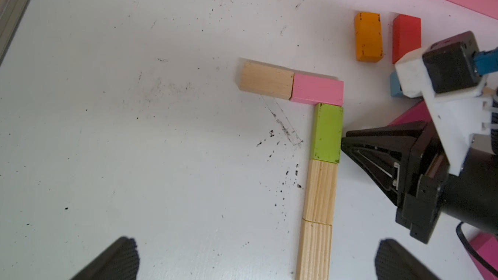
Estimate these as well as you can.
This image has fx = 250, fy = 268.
Query: Does the ray from the fingers go within 3 centimeters of the lime green block at (327, 113)?
Result: No
Query: Does the ray from the fingers go within 3 centimeters of the plain wood block at (270, 81)?
Result: Yes
Query: Does the ray from the fingers go within 4 centimeters of the light pink block at (314, 90)?
Result: No
